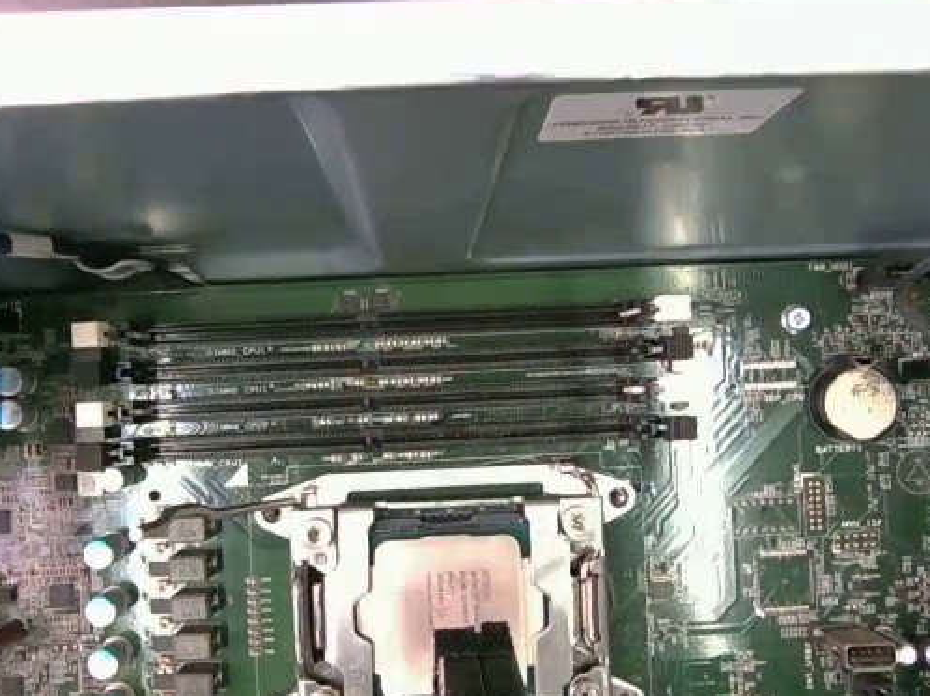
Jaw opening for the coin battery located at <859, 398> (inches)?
1.0
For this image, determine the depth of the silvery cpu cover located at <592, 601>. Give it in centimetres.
19.5
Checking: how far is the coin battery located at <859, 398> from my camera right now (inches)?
7.8
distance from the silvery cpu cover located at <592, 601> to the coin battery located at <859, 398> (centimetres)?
9.1
